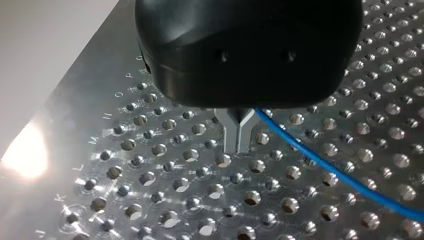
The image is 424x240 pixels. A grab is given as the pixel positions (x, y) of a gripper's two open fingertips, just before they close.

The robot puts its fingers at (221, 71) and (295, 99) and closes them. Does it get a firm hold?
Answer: No

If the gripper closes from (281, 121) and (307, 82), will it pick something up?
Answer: No

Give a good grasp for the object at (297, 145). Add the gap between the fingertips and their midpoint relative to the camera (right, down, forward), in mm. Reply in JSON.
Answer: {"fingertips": [[225, 118], [375, 169]], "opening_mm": 87, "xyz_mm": [46, 7, 175]}

